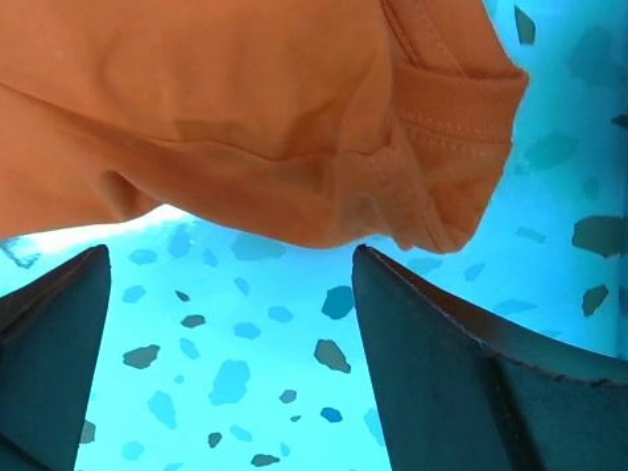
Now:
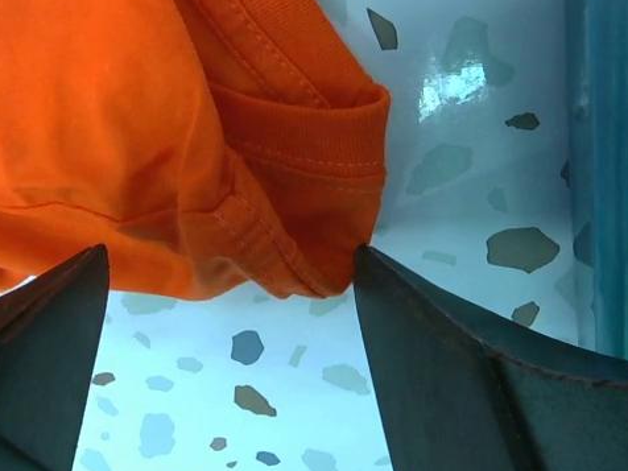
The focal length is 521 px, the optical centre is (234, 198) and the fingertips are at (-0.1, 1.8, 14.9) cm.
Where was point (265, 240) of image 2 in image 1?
[408, 190]
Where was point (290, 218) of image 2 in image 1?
[426, 175]
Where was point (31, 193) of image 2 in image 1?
[190, 127]
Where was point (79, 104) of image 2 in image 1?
[259, 51]
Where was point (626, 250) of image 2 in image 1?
out of view
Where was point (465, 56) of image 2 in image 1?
[588, 59]
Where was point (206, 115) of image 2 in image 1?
[380, 72]
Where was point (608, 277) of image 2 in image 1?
out of view
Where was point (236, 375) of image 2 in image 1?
[322, 328]
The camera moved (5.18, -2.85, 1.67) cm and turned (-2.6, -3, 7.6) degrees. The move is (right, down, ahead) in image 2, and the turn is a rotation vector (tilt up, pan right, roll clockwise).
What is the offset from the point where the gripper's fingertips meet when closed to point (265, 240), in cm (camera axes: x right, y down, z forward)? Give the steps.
Same point in image 1: (408, 190)
Lens distortion: small
Corrected for the turn = (408, 190) rotated by (2.6, 3, -7.6) degrees = (435, 141)
Parallax in x = 435 - 265 = 170 px
Pixels from centre = 435 - 234 = 201 px
Depth = (focal length * move right - pixels from centre * move ahead) / parallax = (521 * 5.18 - 201 * 1.67) / 170 = (2698.78 - 335.67) / 170 = 2363.11 / 170 = 13.9 cm
Right of the camera = (x - centre x) * depth / focal length = (265 - 234) * 13.9 / 521 = 0.8 cm
Down from the camera = (y - centre y) * depth / focal length = (240 - 198) * 13.9 / 521 = 1.1 cm
Offset = (right, down, depth) - fingertips = (0.8, 1.1, 13.9) - (-0.1, 1.8, 14.9) = (0.9, -0.7, -1.0) cm
Between the fingers? maybe
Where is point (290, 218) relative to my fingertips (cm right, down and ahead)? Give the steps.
Same point in image 1: (426, 175)
Lens distortion: small
Corrected for the turn = (426, 175) rotated by (2.6, 3, -7.6) degrees = (452, 123)
Parallax in x = 452 - 290 = 162 px
Pixels from centre = 452 - 234 = 218 px
Depth = (focal length * move right - pixels from centre * move ahead) / parallax = (521 * 5.18 - 218 * 1.67) / 162 = (2698.78 - 364.06) / 162 = 2334.72 / 162 = 14.4 cm
Right of the camera = (x - centre x) * depth / focal length = (290 - 234) * 14.4 / 521 = 1.5 cm
Down from the camera = (y - centre y) * depth / focal length = (218 - 198) * 14.4 / 521 = 0.6 cm
Offset = (right, down, depth) - fingertips = (1.5, 0.6, 14.4) - (-0.1, 1.8, 14.9) = (1.6, -1.2, -0.5) cm
Between the fingers? maybe
